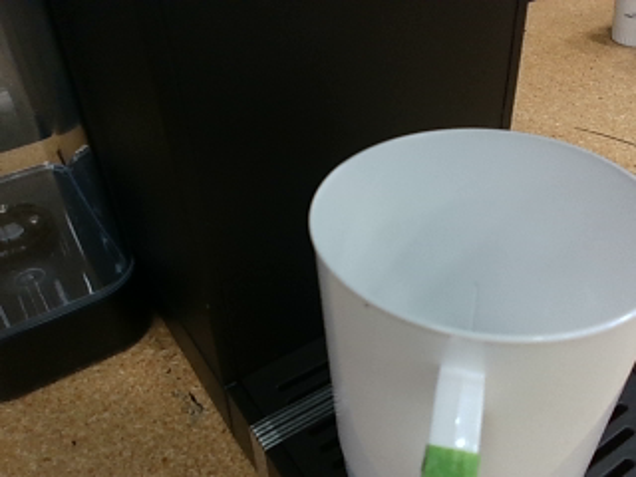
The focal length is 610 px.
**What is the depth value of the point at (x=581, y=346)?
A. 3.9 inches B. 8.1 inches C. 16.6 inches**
A.

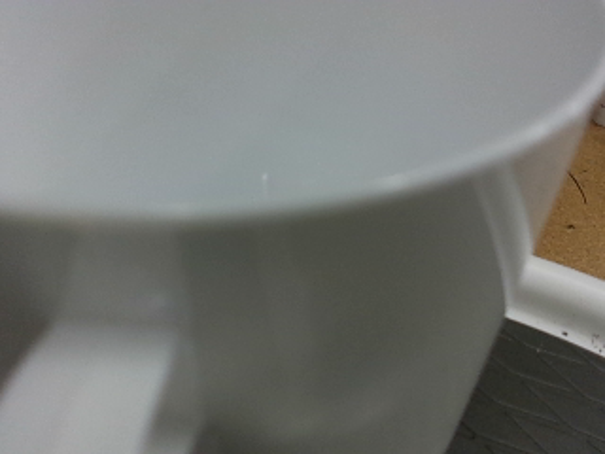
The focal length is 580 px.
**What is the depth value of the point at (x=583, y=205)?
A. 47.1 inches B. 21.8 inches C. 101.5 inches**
B.

